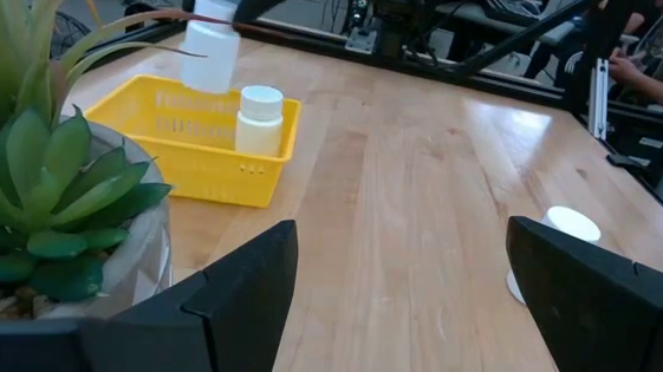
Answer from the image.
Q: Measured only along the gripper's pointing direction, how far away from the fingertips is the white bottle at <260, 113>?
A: 8.7 inches
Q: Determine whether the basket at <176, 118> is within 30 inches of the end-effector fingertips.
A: yes
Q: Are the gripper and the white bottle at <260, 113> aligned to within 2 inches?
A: no
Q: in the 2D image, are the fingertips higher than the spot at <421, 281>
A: yes
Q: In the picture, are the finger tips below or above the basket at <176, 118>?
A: below
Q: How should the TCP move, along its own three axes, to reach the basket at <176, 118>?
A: left 7.4 inches, then down 1.1 inches, then forward 10.0 inches
